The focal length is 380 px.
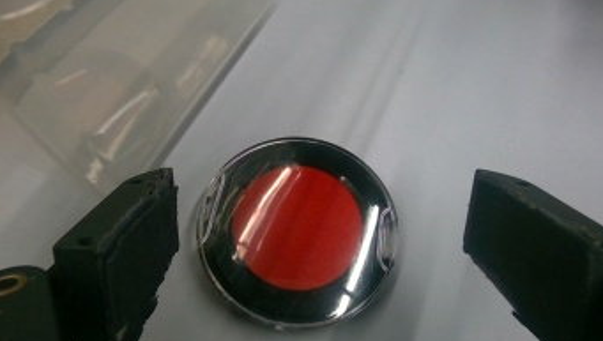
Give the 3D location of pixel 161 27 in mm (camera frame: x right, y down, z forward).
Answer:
(-66, -67, 176)

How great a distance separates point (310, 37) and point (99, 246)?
5.63 inches

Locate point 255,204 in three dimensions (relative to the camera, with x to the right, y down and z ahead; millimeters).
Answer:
(-15, 11, 124)

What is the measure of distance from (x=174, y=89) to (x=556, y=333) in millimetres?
146

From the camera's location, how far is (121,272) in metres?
0.07

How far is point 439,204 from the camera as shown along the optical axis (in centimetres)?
13.7

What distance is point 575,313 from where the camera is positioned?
6.3 centimetres

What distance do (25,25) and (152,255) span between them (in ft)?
0.49

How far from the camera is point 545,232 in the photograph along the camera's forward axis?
7.0cm

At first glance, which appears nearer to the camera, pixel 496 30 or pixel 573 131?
pixel 573 131

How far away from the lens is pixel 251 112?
154 millimetres

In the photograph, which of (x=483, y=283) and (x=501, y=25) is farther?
(x=501, y=25)

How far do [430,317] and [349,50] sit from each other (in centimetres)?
11.6

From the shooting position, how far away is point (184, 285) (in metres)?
0.12

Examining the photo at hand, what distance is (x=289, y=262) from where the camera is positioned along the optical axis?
116 mm

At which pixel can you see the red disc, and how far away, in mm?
(296, 228), 121 mm

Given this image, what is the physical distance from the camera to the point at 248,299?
0.11 metres

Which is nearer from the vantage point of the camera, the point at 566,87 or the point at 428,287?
the point at 428,287
